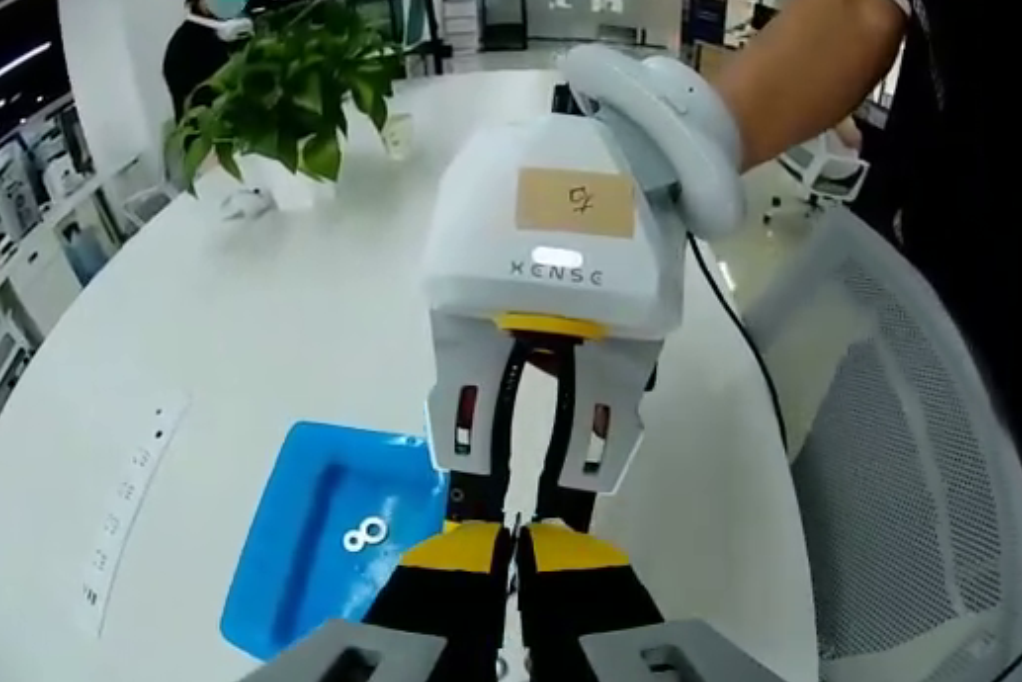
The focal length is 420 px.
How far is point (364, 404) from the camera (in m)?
0.34
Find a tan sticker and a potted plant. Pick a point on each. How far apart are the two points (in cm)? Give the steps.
Tan sticker: at (562, 200), depth ≈ 8.5 cm
Potted plant: at (271, 105), depth ≈ 43.5 cm
Offset in the image plane ≈ 44.0 cm
Depth offset = 43.5 - 8.5 = 35.0 cm
Distance = √(offset in the image plane² + depth offset²) = √(44.0² + 35.0²) = 56.2 cm
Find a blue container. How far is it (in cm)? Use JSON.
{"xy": [337, 477], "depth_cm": 28.8}
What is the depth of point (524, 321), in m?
0.10
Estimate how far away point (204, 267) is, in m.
0.52
